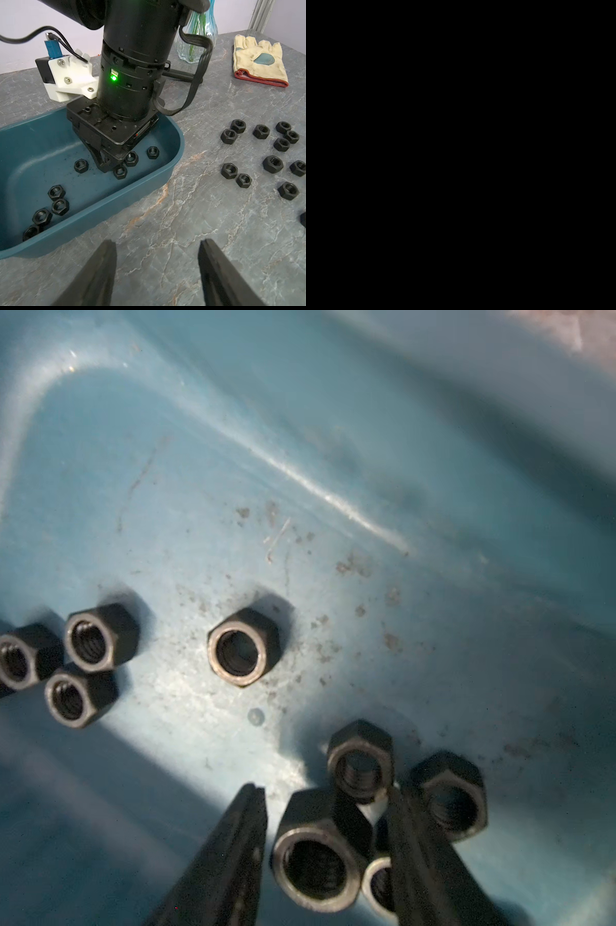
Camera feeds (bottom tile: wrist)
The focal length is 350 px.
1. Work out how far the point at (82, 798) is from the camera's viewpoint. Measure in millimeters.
130 mm
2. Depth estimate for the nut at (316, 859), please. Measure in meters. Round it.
0.10 m
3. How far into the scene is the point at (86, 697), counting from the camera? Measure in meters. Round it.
0.11 m
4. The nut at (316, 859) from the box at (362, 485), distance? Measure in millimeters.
94 mm
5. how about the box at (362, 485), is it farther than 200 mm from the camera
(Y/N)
N
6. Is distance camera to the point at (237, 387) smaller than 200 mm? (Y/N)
Y
